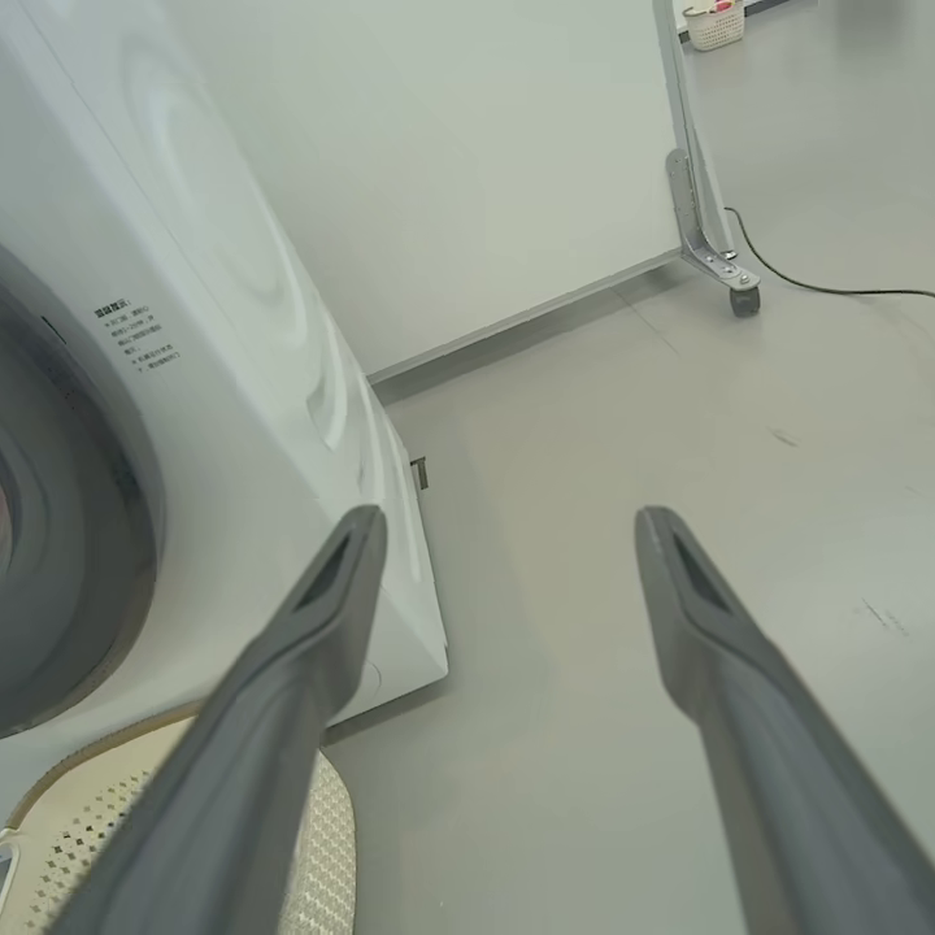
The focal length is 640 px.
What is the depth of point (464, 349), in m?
1.196
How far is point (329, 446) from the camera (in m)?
0.544
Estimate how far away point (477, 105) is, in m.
0.876
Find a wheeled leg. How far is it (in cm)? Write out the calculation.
Position in the image: (725, 270)
Opposite edges: (669, 178), (750, 316)
Span in pixels = sqrt((750 - 669)^2 + (316 - 178)^2) = 160 px
True span ≈ 25.4 cm
Depth = focal length * true span / span in pixels = 640 * 25.4 / 160 = 101.6 cm
